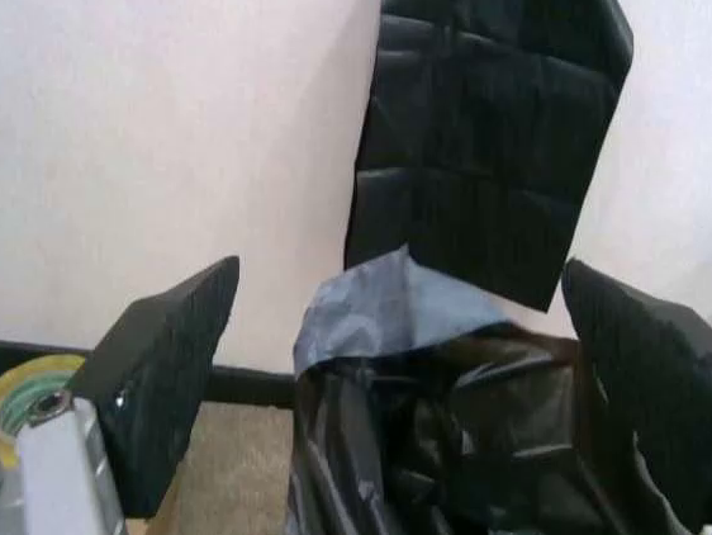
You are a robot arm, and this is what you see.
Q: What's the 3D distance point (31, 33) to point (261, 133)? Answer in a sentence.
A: The estimated distance from point (261, 133) to point (31, 33) is 9.7 in.
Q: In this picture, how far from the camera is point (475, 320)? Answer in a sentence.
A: Point (475, 320) has a depth from the camera of 12.7 in.
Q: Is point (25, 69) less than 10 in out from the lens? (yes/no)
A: No
